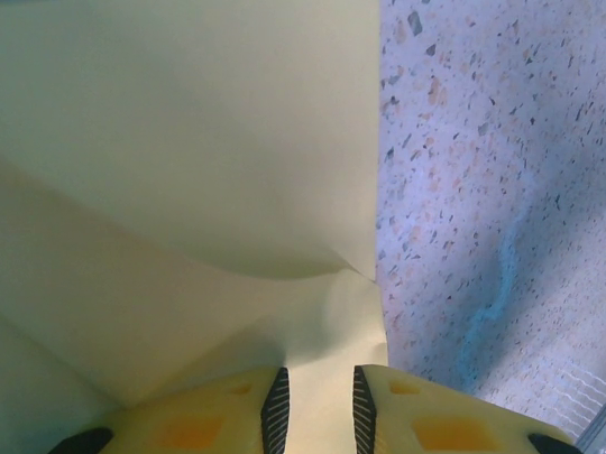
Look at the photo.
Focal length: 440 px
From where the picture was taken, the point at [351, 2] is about 7.1 cm away.
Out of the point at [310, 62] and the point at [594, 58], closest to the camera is the point at [310, 62].
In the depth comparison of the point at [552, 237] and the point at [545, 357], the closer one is the point at [552, 237].
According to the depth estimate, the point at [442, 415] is 6.8 cm from the camera.
